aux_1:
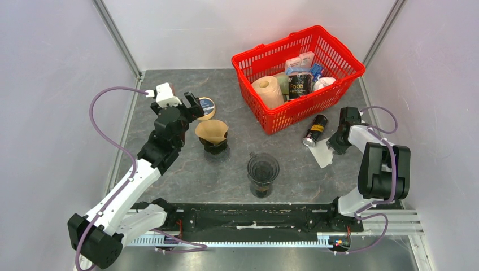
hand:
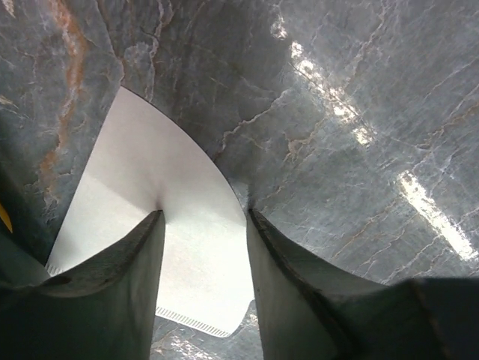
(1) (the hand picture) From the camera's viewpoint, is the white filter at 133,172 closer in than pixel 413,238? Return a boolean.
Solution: True
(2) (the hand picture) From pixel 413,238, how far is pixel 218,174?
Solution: 10.0 cm
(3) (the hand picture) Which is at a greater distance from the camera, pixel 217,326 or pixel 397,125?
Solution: Pixel 217,326
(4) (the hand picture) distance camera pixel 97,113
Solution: 12.4 cm
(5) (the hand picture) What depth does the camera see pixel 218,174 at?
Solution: 14.1 cm
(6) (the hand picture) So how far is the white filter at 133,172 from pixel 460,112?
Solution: 13.3 cm
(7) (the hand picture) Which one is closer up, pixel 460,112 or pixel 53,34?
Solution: Pixel 53,34
